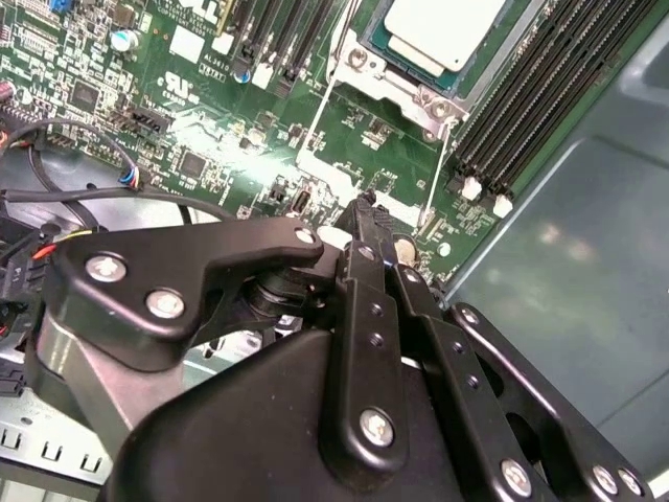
distance camera the grey case wall at (585, 241) Answer: about 17.6 cm
distance camera the surface at (350, 387) Answer: about 6.8 cm
distance camera the silver cpu cover at (361, 62) Answer: about 18.8 cm
distance camera the surface at (189, 162) Answer: about 21.6 cm
distance camera the surface at (382, 143) Answer: about 21.3 cm
distance camera the surface at (424, 182) Answer: about 22.4 cm
How far away does the surface at (301, 198) sit from the point where this was shot? Answer: about 21.3 cm
